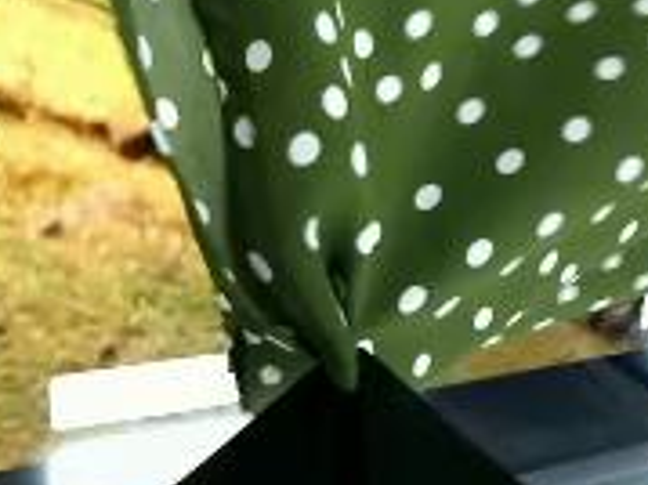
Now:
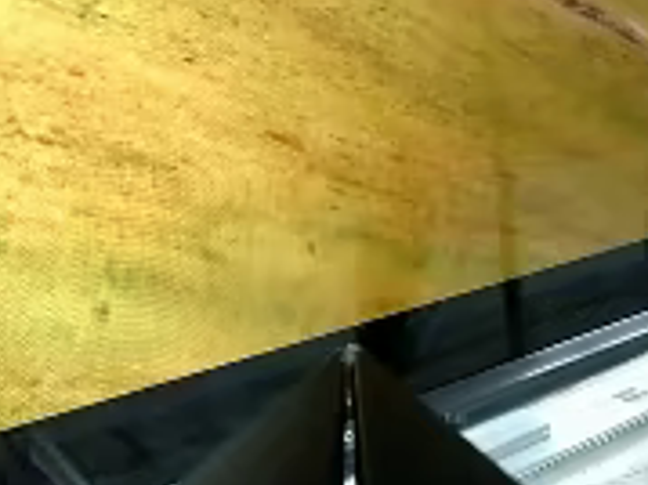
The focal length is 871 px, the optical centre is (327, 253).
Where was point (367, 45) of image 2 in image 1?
out of view
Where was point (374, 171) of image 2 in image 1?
out of view
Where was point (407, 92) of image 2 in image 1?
out of view
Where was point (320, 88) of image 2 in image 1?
out of view
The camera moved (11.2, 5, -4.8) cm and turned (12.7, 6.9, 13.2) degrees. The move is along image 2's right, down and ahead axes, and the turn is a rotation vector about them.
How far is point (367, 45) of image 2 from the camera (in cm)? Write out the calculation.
In image 1: out of view, so can't triangulate
Estimated depth ≈ 35.7 cm
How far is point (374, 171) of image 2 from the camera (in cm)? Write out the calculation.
In image 1: out of view, so can't triangulate
Estimated depth ≈ 36.5 cm
